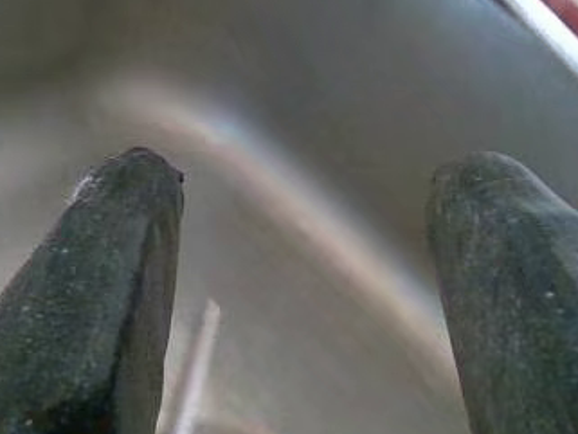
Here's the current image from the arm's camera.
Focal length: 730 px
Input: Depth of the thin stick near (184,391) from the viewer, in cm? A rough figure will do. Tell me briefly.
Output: About 29 centimetres from the camera.
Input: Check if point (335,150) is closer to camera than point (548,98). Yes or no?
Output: No
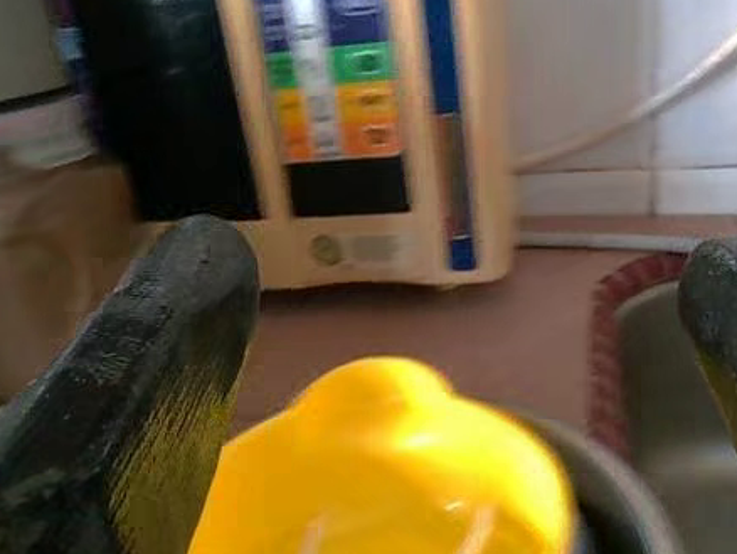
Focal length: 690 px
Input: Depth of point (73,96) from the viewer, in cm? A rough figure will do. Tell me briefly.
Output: About 37 centimetres from the camera.
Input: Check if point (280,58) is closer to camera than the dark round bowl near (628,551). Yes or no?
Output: No
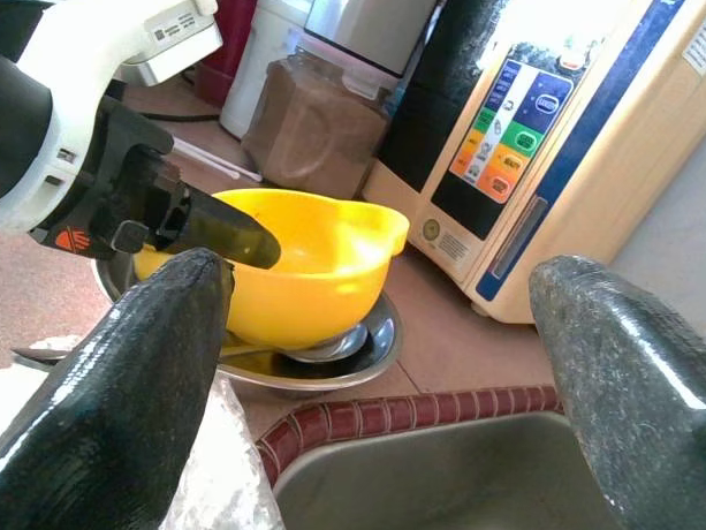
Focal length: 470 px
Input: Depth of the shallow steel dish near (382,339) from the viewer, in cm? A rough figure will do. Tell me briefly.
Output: About 26 centimetres from the camera.
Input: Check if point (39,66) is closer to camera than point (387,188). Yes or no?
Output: Yes
